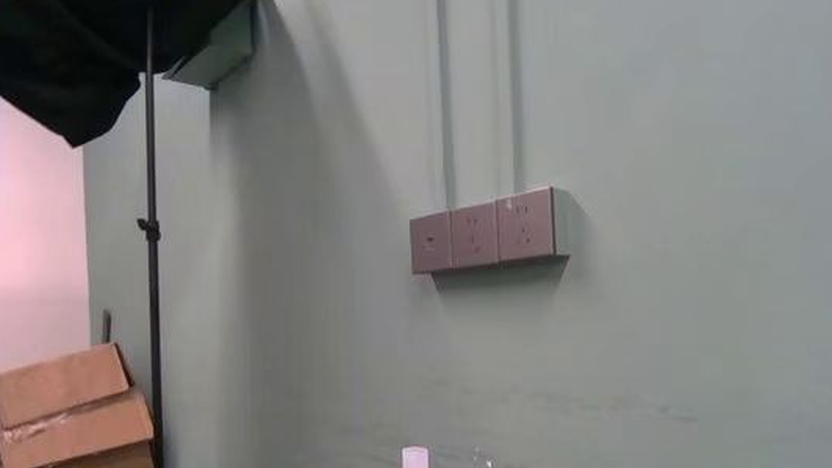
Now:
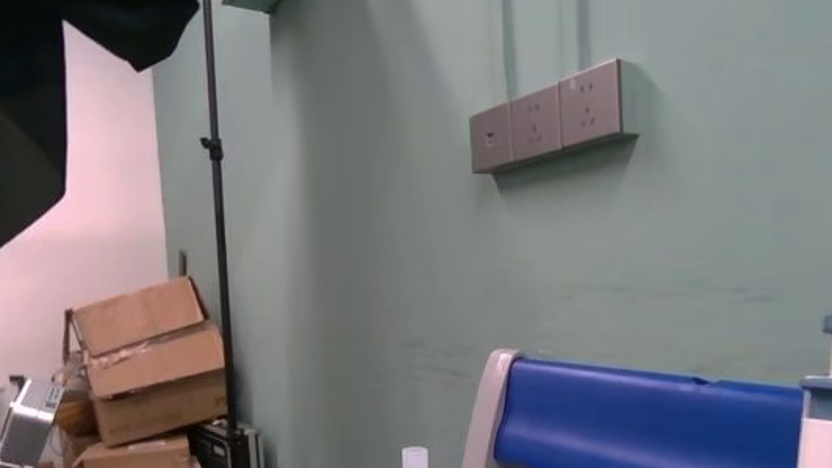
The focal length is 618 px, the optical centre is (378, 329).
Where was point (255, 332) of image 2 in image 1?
[183, 403]
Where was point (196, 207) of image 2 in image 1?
[123, 268]
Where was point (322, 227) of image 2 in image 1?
[258, 305]
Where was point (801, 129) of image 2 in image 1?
[713, 270]
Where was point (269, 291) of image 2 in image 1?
[200, 363]
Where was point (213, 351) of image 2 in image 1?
[138, 421]
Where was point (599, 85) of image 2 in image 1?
[534, 208]
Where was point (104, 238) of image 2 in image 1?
[21, 295]
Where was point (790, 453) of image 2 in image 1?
out of view
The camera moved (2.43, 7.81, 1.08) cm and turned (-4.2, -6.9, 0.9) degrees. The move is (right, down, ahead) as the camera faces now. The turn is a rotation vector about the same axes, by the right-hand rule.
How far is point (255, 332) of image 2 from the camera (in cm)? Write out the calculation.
Match in image 1: (183, 403)
Lens distortion: small
Corrected for the turn = (183, 403) rotated by (4.2, 6.9, -0.9) degrees = (264, 358)
Shift in y = 358 - 332 = 26 px
Pixels from centre = 358 - 329 = 29 px
Depth = (focal length × move down - pixels from centre × move ahead) / shift = (618 × 7.81 - 29 × 1.08) / 26 = (4826.58 - 31.32) / 26 = 4795.26 / 26 = 184.4 cm
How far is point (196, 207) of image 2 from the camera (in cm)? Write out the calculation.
Match in image 1: (123, 268)
Lens distortion: small
Corrected for the turn = (123, 268) rotated by (4.2, 6.9, -0.9) degrees = (203, 229)
Shift in y = 229 - 207 = 22 px
Pixels from centre = 229 - 329 = -100 px
Depth = (focal length × move down - pixels from centre × move ahead) / shift = (618 × 7.81 - (-100) × 1.08) / 22 = (4826.58 - (-108)) / 22 = 4934.58 / 22 = 224.3 cm
